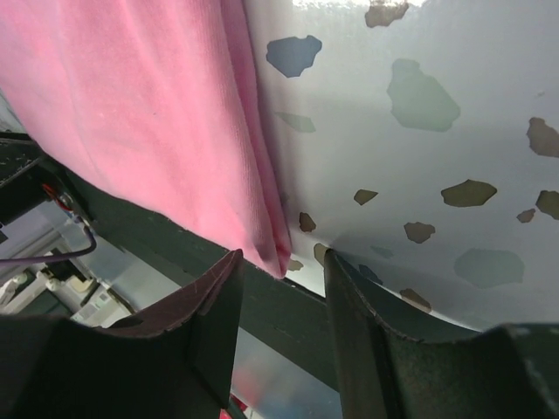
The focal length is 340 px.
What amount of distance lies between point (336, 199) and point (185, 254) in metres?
0.175

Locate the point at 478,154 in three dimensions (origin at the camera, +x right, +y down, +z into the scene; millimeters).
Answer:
(46, -15, 82)

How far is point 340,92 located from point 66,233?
0.670m

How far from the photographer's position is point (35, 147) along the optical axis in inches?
10.09

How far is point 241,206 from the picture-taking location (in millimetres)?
132

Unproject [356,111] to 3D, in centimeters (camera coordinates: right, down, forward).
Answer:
(1.9, -2.9, 9.4)

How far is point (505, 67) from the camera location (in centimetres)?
6.7

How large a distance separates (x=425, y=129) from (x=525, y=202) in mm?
30

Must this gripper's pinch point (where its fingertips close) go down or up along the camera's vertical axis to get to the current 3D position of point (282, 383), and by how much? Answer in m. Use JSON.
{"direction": "down", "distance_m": 0.150}

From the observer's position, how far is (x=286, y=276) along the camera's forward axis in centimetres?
19.1

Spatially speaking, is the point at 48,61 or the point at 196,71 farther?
the point at 48,61

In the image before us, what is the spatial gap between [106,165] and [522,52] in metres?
0.178

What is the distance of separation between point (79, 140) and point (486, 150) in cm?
20.8

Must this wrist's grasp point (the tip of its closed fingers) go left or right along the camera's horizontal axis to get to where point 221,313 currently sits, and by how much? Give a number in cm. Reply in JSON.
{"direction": "left", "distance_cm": 1.7}

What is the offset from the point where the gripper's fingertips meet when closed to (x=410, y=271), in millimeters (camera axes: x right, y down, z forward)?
(47, 3, -25)

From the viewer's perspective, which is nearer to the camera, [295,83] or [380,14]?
[380,14]

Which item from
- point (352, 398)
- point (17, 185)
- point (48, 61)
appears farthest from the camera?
point (17, 185)

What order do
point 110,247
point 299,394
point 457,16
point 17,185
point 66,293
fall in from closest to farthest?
point 457,16 < point 299,394 < point 17,185 < point 110,247 < point 66,293

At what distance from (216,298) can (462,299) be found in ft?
0.276

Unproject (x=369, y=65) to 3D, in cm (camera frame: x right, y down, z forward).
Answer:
(2.0, -3.7, 8.4)

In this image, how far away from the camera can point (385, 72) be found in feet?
0.270

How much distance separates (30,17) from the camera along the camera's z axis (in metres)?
0.153

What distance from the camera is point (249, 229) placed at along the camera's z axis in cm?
13.8

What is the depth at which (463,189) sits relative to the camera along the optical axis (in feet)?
0.296

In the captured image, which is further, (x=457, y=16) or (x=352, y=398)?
(x=352, y=398)

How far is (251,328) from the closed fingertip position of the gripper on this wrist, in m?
0.156

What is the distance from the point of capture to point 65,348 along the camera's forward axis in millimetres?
35
